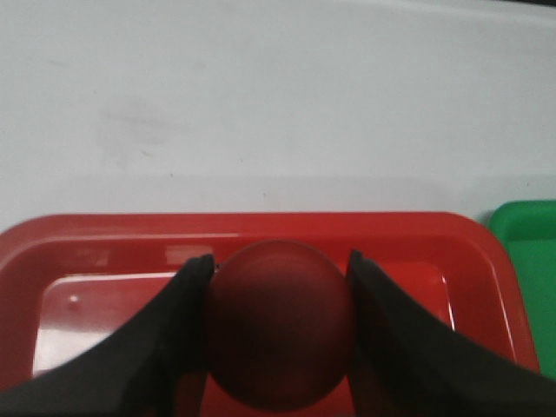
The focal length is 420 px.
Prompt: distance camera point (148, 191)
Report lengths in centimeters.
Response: Its depth is about 23.2 centimeters.

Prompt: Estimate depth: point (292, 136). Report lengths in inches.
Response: Depth: 10.4 inches.

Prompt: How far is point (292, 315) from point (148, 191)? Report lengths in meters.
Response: Somewhere around 0.159 meters.

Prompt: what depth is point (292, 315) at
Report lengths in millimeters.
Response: I'd say 94 millimeters.

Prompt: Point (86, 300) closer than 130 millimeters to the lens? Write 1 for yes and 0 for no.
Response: 0

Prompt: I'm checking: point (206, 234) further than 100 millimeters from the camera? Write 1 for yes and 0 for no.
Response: 1

